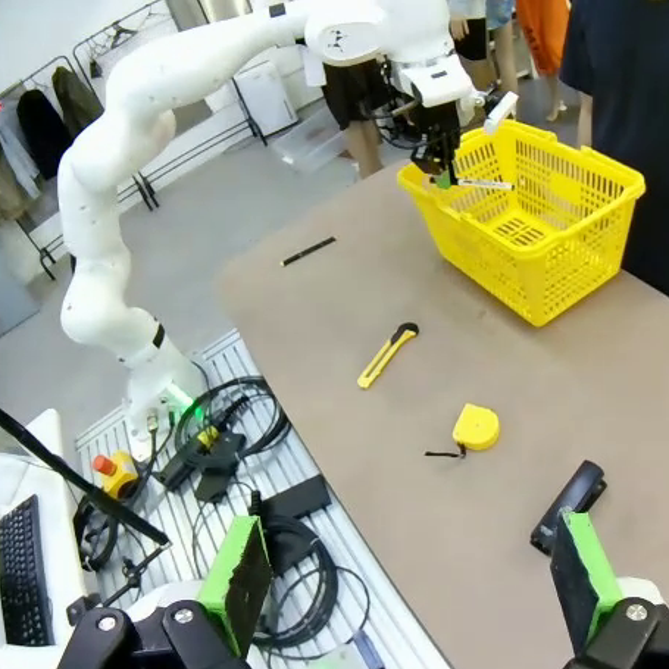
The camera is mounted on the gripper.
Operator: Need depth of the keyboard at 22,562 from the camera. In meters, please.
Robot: 0.847m, roughly.
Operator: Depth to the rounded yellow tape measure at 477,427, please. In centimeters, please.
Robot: Its depth is about 70.9cm.
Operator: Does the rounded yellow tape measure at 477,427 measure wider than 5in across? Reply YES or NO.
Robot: NO
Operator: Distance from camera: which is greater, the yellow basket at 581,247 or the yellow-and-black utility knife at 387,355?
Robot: The yellow-and-black utility knife sits farther back.
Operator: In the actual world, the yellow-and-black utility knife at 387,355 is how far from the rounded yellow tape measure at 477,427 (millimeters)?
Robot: Roughly 219mm in a straight line.
